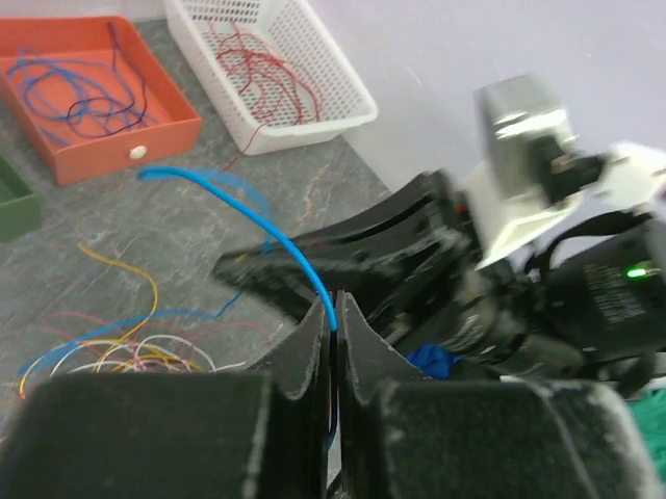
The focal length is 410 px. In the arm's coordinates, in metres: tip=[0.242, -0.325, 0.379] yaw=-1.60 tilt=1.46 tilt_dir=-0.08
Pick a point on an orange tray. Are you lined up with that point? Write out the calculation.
Orange tray: at (84, 158)
Spot straight below the gripper: (170, 436)
Error right in the picture ≈ -0.163 m
Error up in the picture ≈ 0.274 m
Picture right, in the arm's axes = (cos(yaw), sin(yaw)) = (cos(-1.60), sin(-1.60)) = (-0.029, -1.000)
Picture up, in the arm's axes = (-sin(yaw), cos(yaw)) = (1.000, -0.029)
Move = error right × picture right + error up × picture up = -0.163 × (-0.029, -1.000) + 0.274 × (1.000, -0.029) = (0.279, 0.155) m
Goal = tip + move = (0.242, -0.325) + (0.279, 0.155) = (0.521, -0.170) m
Distance to move = √(0.279² + 0.155²) = 0.319 m
Lined up (within 0.02 m)? 0.319 ≥ 0.02, so no
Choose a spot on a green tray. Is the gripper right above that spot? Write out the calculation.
Green tray: at (19, 203)
Spot straight below the gripper: (170, 436)
Error right in the picture ≈ -0.192 m
Error up in the picture ≈ 0.185 m
Picture right, in the arm's axes = (cos(yaw), sin(yaw)) = (cos(-1.60), sin(-1.60)) = (-0.029, -1.000)
Picture up, in the arm's axes = (-sin(yaw), cos(yaw)) = (1.000, -0.029)
Move = error right × picture right + error up × picture up = -0.192 × (-0.029, -1.000) + 0.185 × (1.000, -0.029) = (0.191, 0.187) m
Goal = tip + move = (0.242, -0.325) + (0.191, 0.187) = (0.433, -0.138) m
Distance to move = √(0.191² + 0.187²) = 0.267 m
Lined up (within 0.02 m)? 0.267 ≥ 0.02, so no
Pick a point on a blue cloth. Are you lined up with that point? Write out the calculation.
Blue cloth: at (429, 358)
Spot straight below the gripper: (170, 436)
Error right in the picture ≈ 0.307 m
Error up in the picture ≈ 0.114 m
Picture right, in the arm's axes = (cos(yaw), sin(yaw)) = (cos(-1.60), sin(-1.60)) = (-0.029, -1.000)
Picture up, in the arm's axes = (-sin(yaw), cos(yaw)) = (1.000, -0.029)
Move = error right × picture right + error up × picture up = 0.307 × (-0.029, -1.000) + 0.114 × (1.000, -0.029) = (0.105, -0.310) m
Goal = tip + move = (0.242, -0.325) + (0.105, -0.310) = (0.347, -0.635) m
Distance to move = √(0.105² + (-0.310)²) = 0.327 m
Lined up (within 0.02 m)? 0.327 ≥ 0.02, so no
